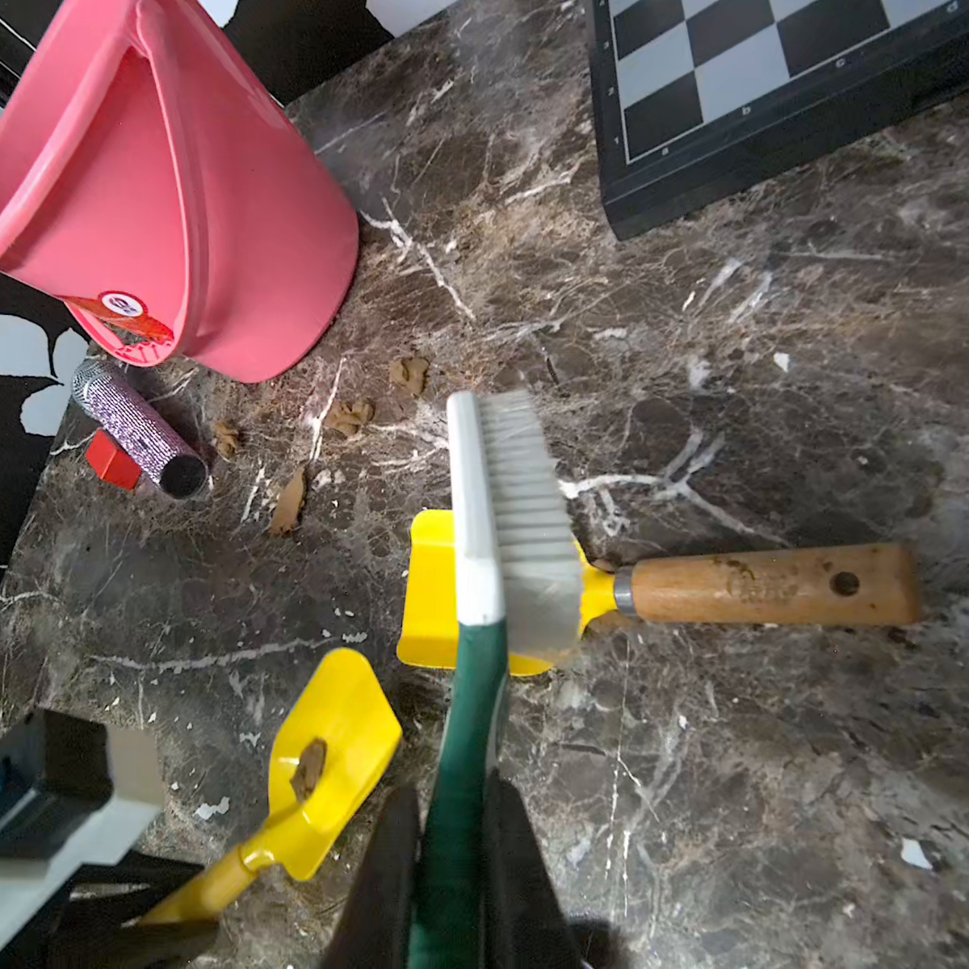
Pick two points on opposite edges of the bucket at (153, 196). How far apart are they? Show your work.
Real span ≈ 25.0 cm
Edges: (10, 99), (349, 284)
Span in pixels = sqrt((349 - 10)^2 + (284 - 99)^2) = 386 px
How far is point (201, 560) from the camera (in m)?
0.401
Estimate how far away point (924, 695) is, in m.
0.165
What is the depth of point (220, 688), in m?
0.348
